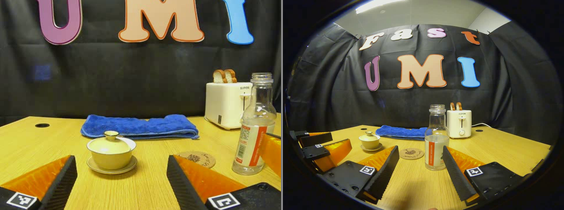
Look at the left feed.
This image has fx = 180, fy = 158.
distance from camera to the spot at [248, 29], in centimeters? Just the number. 62.2
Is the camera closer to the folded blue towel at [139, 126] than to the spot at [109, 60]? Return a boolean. True
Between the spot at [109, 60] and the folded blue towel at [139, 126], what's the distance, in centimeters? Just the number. 31.3
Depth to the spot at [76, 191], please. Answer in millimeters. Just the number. 222
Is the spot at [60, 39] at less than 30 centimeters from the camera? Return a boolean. False
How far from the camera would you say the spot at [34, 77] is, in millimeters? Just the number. 618
